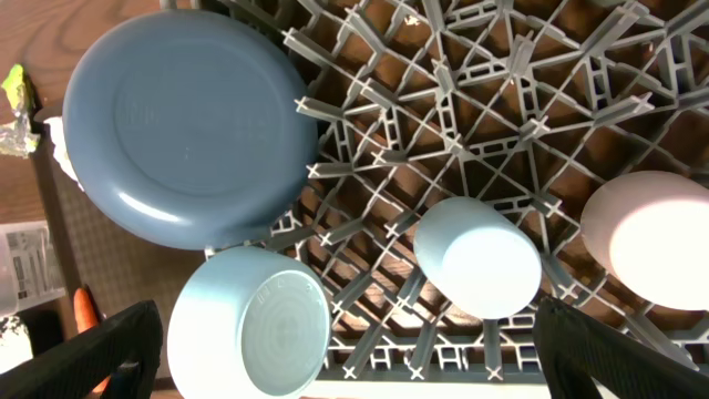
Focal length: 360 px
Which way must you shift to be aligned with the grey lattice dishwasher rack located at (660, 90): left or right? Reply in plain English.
Right, no doubt.

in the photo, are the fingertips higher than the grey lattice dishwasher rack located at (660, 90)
No.

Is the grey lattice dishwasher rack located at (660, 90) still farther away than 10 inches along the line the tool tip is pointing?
no

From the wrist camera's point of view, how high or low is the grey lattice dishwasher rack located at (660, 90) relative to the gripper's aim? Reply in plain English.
Looks like 1.4 inches up.

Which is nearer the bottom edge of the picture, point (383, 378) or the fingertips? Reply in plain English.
Point (383, 378) is nearer the bottom of the picture than the fingertips.

